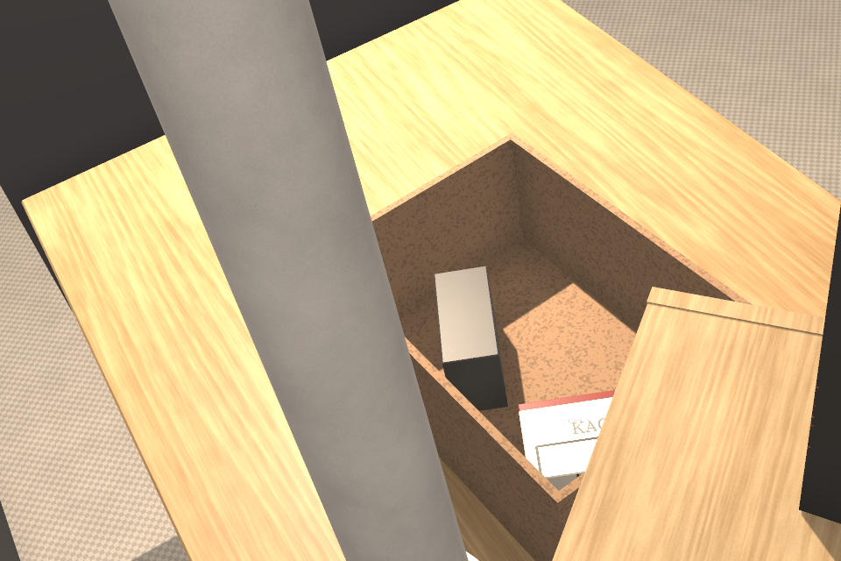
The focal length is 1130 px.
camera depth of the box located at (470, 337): 85.6 cm
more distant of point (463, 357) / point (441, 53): point (441, 53)
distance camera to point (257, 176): 36.6 cm
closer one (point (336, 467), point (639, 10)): point (336, 467)
